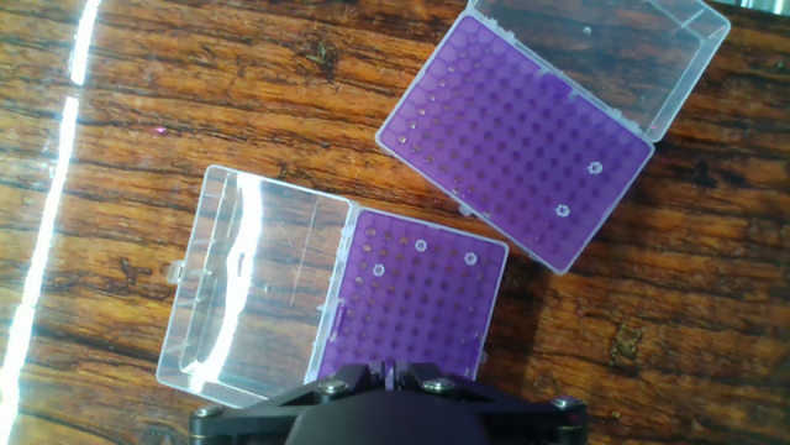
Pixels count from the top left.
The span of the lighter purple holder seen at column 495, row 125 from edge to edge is nine centimetres.
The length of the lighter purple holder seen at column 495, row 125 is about twelve centimetres.
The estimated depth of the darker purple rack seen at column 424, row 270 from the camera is twenty-nine centimetres.
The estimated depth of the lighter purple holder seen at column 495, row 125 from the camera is twenty-nine centimetres.
